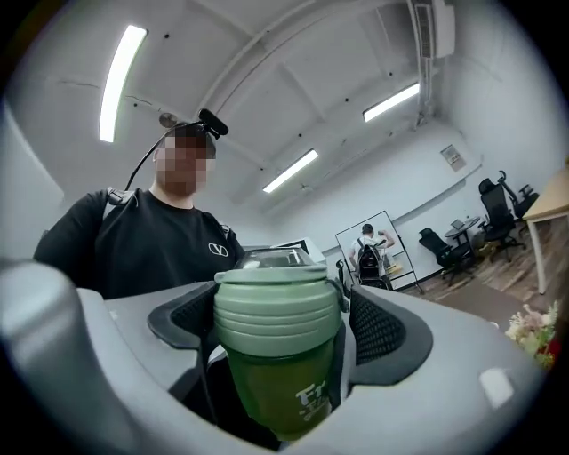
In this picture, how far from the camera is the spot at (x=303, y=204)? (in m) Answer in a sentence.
The distance from the camera to the spot at (x=303, y=204) is 3.804 m.
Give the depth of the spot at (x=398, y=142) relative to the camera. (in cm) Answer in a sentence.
The camera is separated from the spot at (x=398, y=142) by 233.8 cm.
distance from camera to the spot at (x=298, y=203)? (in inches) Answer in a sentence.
The distance between the lens and the spot at (x=298, y=203) is 154.0 in.
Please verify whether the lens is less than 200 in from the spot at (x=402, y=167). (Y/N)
Y
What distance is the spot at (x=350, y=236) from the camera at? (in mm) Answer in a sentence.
From where the picture was taken, the spot at (x=350, y=236) is about 2836 mm away.
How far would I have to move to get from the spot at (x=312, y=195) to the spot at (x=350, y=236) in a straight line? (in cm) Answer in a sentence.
The spot at (x=312, y=195) and the spot at (x=350, y=236) sit about 151.8 cm from each other.
